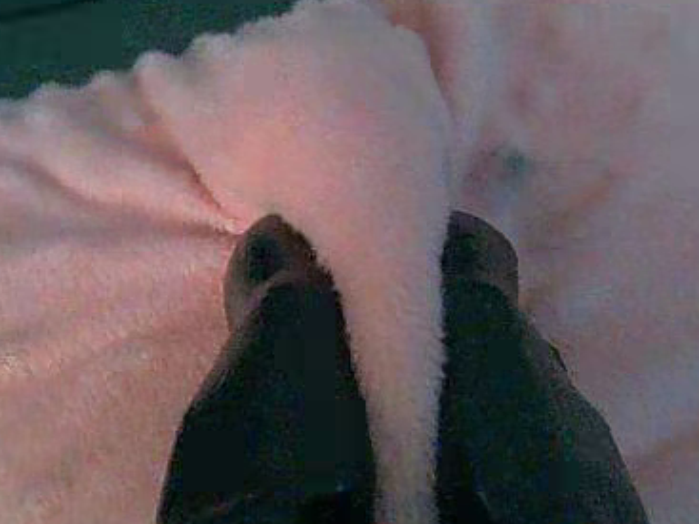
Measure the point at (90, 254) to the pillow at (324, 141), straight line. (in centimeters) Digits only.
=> 3.9
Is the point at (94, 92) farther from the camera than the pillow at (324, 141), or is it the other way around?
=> point at (94, 92)
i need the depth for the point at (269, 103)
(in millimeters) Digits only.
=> 96
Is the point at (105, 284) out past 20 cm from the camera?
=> nope
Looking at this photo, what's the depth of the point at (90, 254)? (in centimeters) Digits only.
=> 10.7
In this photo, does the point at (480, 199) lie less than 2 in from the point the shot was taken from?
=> nope
